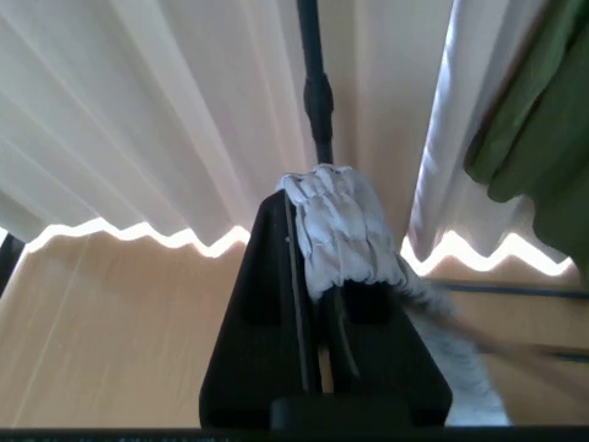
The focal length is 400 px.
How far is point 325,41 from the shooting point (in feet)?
2.028

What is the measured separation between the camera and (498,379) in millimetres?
1022

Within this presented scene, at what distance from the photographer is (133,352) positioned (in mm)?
1240

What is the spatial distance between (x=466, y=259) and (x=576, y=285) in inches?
10.60

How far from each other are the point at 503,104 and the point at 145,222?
113.7 cm

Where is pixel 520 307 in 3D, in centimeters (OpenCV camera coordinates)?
(59.4, 22.8, 109.8)

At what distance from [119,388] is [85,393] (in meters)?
0.119

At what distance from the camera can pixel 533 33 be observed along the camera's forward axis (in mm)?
549

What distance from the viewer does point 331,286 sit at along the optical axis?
84mm

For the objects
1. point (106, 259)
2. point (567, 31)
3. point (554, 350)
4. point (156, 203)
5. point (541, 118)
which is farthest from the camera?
point (106, 259)

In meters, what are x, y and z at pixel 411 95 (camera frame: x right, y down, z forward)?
(0.187, -0.205, 0.664)

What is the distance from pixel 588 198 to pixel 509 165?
0.134m

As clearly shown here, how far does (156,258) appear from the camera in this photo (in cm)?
138.7

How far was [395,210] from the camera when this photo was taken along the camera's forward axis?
3.313 feet

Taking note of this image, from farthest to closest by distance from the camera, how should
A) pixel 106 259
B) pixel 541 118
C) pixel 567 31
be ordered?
pixel 106 259 → pixel 541 118 → pixel 567 31

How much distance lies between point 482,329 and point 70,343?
4.143 feet

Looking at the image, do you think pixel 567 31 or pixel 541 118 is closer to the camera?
pixel 567 31

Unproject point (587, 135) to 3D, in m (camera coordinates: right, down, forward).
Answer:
(0.392, -0.115, 0.563)

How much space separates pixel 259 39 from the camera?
65.2 cm

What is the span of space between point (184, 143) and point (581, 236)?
795 millimetres

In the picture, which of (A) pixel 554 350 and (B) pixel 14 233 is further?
(B) pixel 14 233

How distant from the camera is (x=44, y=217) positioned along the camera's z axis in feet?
4.536
